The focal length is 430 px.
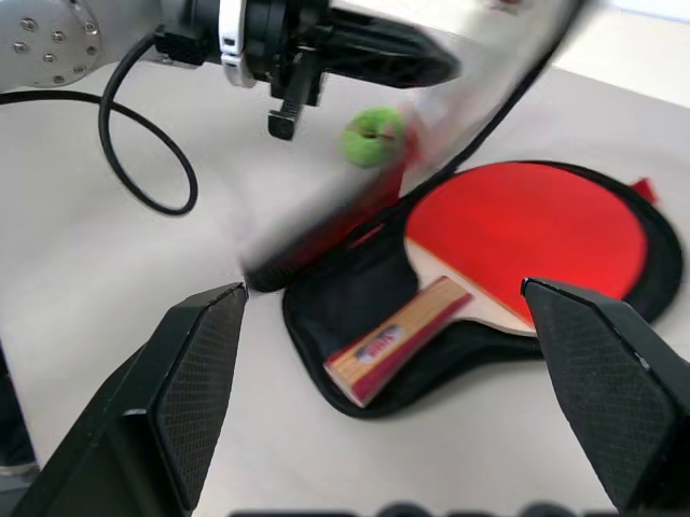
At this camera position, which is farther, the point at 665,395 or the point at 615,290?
the point at 615,290

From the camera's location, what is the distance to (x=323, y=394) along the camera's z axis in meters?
0.249

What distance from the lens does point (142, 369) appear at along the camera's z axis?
6.5 centimetres

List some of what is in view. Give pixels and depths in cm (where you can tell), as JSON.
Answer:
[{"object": "case", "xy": [371, 282], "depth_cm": 29.4}, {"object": "table tennis paddle", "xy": [508, 242]}, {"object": "small yellow-green ball", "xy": [371, 137], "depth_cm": 38.8}]

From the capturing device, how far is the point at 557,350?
0.090m

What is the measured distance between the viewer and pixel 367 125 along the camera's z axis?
39.2cm

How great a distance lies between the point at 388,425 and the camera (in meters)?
0.233

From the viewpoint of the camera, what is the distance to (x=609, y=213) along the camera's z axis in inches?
12.04

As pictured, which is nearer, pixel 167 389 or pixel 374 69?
pixel 167 389

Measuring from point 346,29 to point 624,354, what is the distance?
0.701 ft

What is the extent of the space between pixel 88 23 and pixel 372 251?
21.5 cm

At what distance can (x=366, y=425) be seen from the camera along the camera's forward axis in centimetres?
23.5

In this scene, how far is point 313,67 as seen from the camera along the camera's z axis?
0.232 meters

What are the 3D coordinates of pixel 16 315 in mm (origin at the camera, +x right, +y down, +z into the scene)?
(-239, 42, 311)

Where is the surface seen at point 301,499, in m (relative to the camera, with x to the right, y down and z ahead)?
(-0.019, 0.122, 0.213)

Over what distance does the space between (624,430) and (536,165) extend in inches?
12.43

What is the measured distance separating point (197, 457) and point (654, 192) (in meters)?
0.368

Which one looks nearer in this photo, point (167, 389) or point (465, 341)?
point (167, 389)
